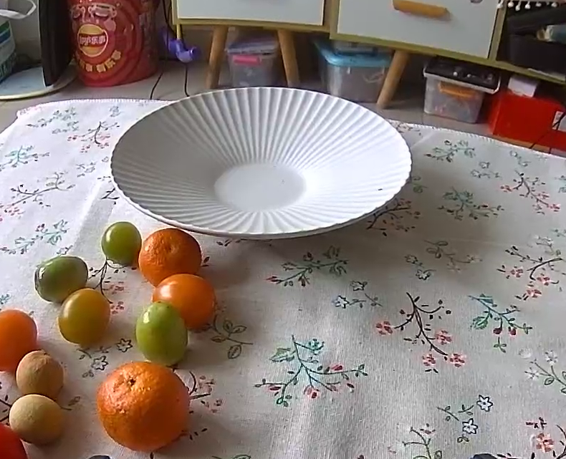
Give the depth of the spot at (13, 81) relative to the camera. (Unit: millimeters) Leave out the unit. 1474
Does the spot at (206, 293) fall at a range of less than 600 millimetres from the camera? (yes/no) yes
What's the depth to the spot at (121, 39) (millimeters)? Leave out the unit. 1344
